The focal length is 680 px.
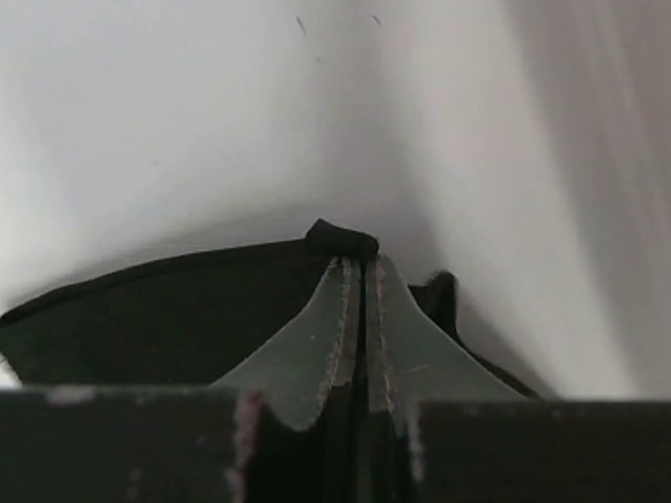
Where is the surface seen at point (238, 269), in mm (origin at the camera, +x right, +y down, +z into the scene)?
(-26, 5, 186)

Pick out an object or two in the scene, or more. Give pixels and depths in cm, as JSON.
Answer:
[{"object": "black cloth", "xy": [148, 309], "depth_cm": 19.6}]

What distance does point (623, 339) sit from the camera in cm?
18.2

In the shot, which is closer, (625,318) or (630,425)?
(630,425)

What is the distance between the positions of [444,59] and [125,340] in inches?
4.70

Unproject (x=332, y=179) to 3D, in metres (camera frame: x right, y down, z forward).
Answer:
(-0.001, -0.019, 0.178)

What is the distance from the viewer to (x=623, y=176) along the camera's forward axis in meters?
0.17

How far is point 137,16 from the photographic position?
17.2 cm

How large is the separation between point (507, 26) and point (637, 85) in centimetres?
3.5

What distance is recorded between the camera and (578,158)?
6.59 inches

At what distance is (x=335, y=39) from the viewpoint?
0.544ft

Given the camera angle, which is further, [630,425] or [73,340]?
[73,340]

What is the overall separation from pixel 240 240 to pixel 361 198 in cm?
3.6

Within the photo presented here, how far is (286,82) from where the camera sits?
0.17 metres

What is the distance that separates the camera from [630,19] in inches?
6.15

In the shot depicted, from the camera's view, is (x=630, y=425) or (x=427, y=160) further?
(x=427, y=160)

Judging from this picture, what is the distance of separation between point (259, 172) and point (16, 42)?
0.241 ft

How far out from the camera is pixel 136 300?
0.20m
